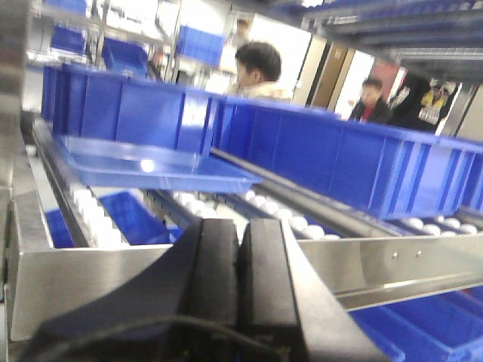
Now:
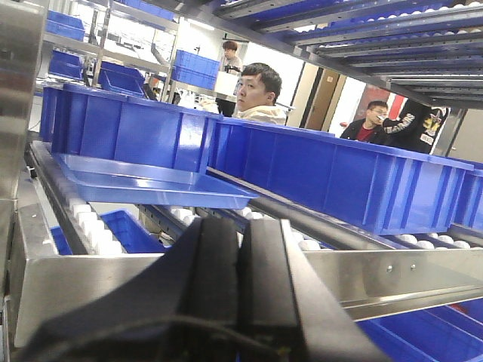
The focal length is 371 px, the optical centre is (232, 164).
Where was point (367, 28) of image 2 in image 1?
[378, 3]
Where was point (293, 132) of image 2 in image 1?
[298, 113]
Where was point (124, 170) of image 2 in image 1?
[126, 153]
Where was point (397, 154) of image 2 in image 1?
[405, 138]
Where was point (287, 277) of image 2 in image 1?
on the gripper
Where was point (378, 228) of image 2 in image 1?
[384, 213]
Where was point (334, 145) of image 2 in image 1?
[340, 128]
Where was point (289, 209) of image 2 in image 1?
[293, 192]
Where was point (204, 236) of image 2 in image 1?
on the gripper
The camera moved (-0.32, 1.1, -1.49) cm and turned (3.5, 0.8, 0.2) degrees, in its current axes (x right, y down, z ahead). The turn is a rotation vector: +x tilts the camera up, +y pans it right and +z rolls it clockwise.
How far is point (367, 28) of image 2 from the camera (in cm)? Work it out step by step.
In image 1: (378, 3)
Lens distortion: small
With the camera's turn undone = (378, 3) rotated by (-3.5, -0.8, -0.2) degrees = (368, 30)
Parallax in y = 30 − 28 = 2 px, too small to triangulate
Depth ≈ 100.3 cm
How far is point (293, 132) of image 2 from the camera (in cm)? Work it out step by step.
In image 1: (298, 113)
Lens distortion: small
With the camera's turn undone = (298, 113) rotated by (-3.5, -0.8, -0.2) degrees = (292, 136)
Parallax in y = 136 − 132 = 4 px, too small to triangulate
Depth ≈ 90.2 cm
